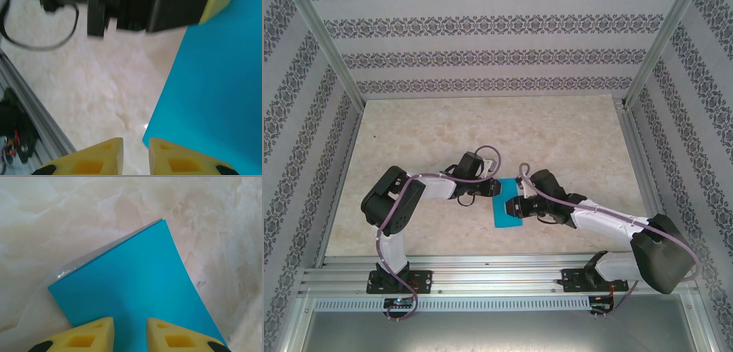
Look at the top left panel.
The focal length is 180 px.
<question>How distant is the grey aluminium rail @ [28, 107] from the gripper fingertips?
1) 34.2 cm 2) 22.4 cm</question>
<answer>1)</answer>
